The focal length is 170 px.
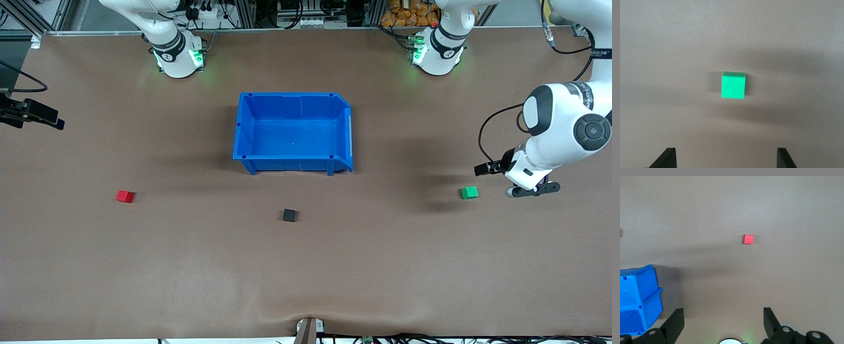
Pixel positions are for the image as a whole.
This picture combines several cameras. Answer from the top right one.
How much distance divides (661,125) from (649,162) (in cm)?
9.3

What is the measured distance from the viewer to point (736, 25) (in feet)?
0.872

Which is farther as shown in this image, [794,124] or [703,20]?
[794,124]

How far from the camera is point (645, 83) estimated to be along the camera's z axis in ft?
0.987

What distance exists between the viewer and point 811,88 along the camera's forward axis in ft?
0.922

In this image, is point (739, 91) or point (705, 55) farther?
point (705, 55)

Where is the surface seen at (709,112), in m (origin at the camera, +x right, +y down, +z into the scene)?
(-0.040, 0.051, 0.305)

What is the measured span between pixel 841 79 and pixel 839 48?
0.051 m

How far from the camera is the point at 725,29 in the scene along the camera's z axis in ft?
0.880

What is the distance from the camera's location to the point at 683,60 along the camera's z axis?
0.286m

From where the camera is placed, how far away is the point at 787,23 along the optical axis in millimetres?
259

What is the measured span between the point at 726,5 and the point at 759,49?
3.18 inches

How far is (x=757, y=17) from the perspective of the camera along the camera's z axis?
260 millimetres

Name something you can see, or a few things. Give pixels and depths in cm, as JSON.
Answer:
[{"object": "green cube", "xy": [734, 86], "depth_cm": 24.8}]

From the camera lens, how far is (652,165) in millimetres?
118

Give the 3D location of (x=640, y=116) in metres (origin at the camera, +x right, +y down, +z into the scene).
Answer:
(-0.168, 0.060, 0.318)

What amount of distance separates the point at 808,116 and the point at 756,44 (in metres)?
0.154
